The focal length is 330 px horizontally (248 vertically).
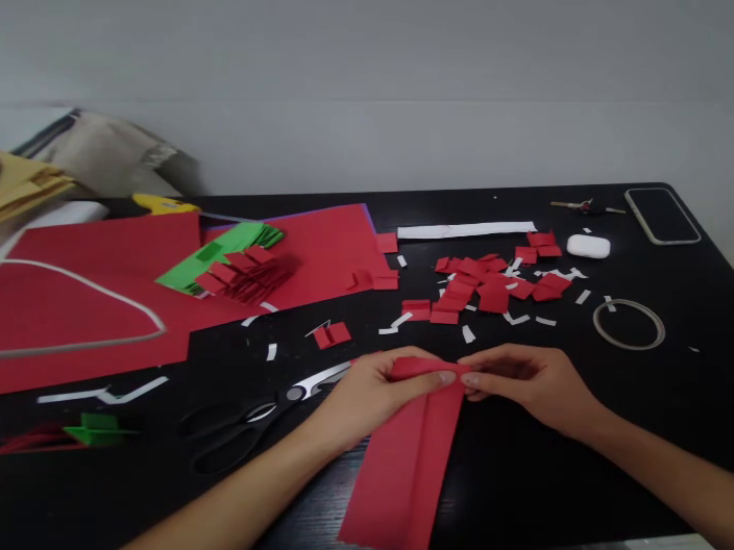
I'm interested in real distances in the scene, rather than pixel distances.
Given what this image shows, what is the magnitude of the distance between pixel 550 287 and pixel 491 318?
0.321 feet

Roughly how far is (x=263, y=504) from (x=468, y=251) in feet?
1.298

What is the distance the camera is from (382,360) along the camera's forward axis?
1.022 feet

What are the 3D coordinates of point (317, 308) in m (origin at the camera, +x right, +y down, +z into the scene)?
(-0.058, 0.056, 0.451)

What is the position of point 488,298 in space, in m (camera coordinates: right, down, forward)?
(0.151, 0.039, 0.395)

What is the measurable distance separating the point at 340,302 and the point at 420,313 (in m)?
0.105

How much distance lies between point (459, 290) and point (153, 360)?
36.6 centimetres

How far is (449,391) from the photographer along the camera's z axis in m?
0.287

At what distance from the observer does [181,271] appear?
1.687 feet

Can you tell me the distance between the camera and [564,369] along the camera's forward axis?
0.835 feet

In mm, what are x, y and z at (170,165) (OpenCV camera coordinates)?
(-367, -284, 812)

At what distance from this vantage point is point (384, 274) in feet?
1.500

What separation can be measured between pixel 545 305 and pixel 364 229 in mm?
299

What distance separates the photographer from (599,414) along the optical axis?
224mm

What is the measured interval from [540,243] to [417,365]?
11.53 inches

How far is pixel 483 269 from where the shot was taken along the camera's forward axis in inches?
16.79

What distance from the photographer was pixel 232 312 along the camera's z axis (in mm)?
474

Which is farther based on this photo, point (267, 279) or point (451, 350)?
point (267, 279)

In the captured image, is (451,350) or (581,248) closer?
(451,350)

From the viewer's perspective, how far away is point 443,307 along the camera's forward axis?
0.402m
